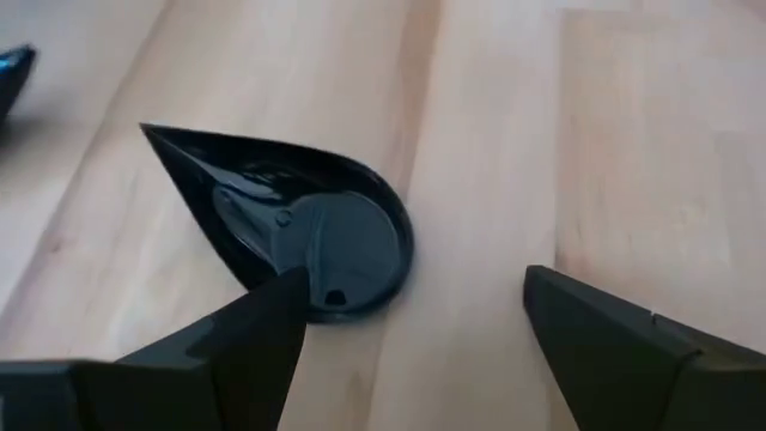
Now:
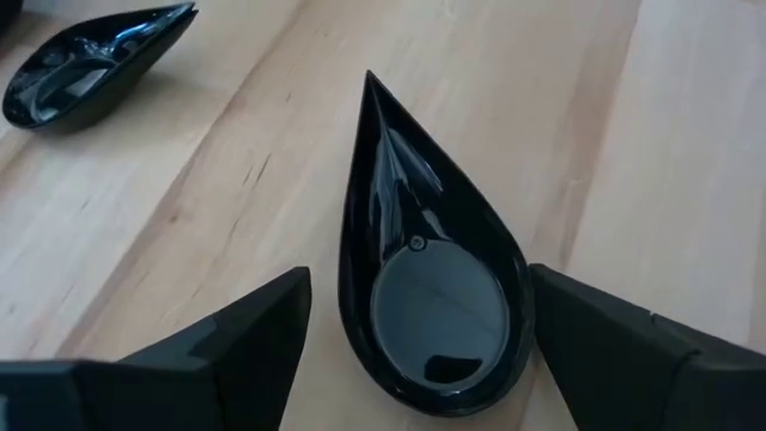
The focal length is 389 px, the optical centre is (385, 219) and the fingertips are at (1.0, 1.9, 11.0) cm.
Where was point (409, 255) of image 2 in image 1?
[283, 229]
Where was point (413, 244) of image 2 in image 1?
[279, 221]
